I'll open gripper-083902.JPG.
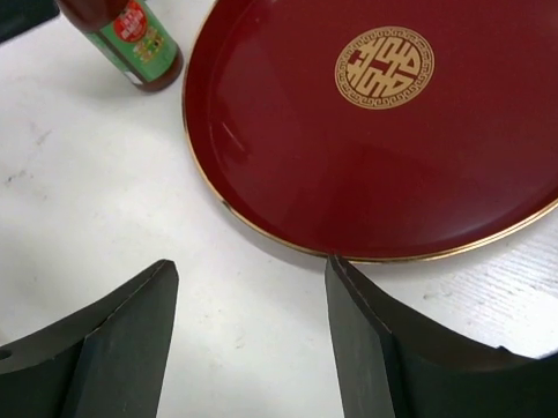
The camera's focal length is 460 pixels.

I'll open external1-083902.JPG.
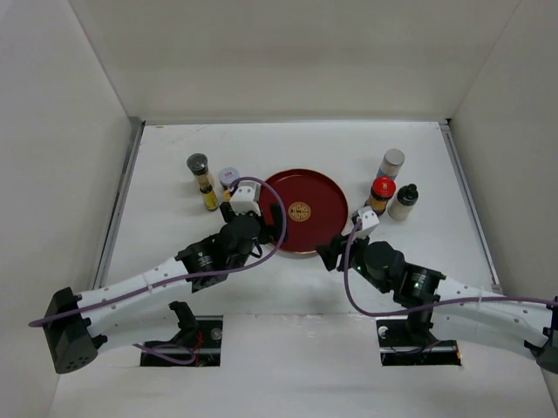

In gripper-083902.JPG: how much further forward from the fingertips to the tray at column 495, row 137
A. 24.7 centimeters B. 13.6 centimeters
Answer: B.
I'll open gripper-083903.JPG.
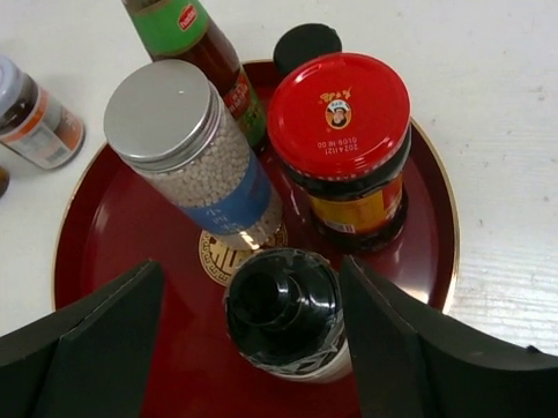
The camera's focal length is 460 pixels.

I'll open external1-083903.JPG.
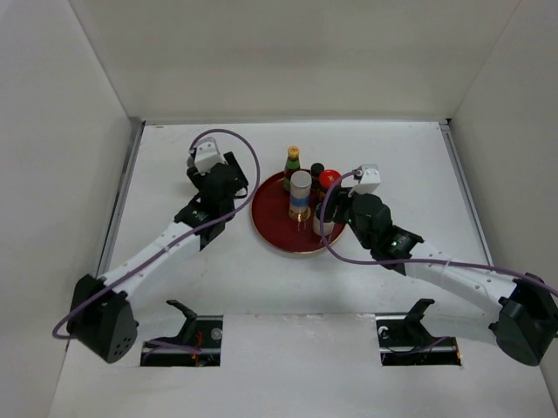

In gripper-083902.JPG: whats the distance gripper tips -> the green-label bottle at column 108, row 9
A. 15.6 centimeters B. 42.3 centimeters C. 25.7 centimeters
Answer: C.
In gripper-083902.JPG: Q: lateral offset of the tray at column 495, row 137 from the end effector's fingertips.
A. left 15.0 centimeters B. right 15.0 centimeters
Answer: B.
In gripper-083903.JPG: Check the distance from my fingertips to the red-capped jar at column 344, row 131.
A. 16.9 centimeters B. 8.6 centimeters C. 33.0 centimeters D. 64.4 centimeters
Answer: B.
